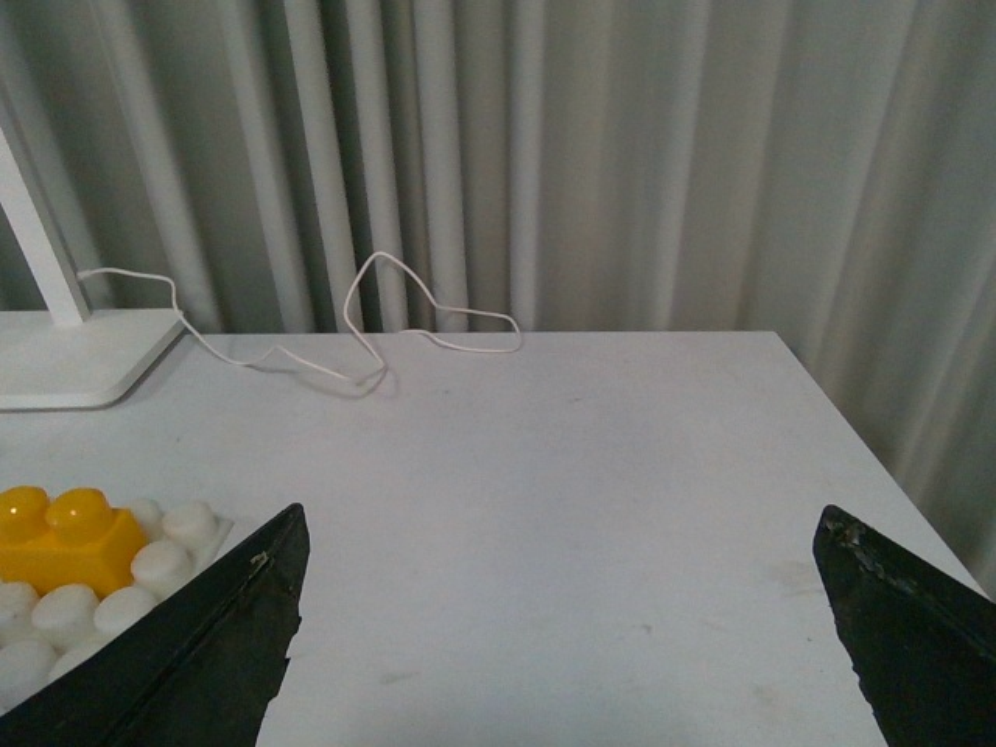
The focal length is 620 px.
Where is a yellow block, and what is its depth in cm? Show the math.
Position in the image: (67, 540)
Edges: (72, 582), (74, 488)
Span in pixels = √((74 − 72)² + (582 − 488)²) = 94 px
Real span ≈ 4.5 cm
Depth = focal length × real span ÷ span in pixels = 620 × 4.5 ÷ 94 = 29.7 cm
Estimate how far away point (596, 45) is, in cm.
51.2
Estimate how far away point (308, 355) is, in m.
0.559
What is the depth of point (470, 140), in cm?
54.8
